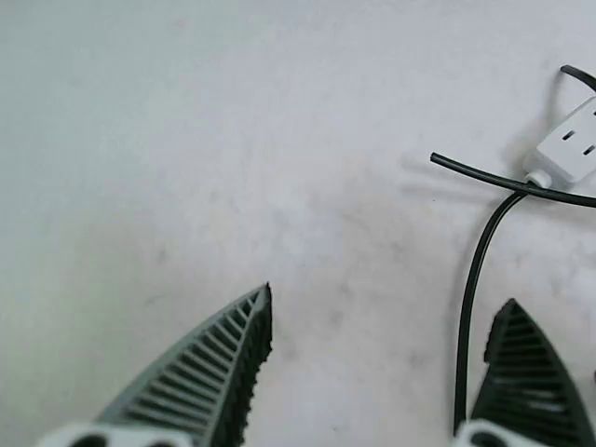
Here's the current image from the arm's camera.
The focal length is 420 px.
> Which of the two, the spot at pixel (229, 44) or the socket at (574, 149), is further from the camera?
Farther: the spot at pixel (229, 44)
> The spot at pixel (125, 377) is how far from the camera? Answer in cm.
18.0 cm or so.
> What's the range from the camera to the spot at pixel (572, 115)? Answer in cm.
Roughly 18.8 cm.
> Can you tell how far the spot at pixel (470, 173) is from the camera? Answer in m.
Approximately 0.190 m.
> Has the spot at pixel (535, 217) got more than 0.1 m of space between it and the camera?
yes
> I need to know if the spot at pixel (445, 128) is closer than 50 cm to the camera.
yes
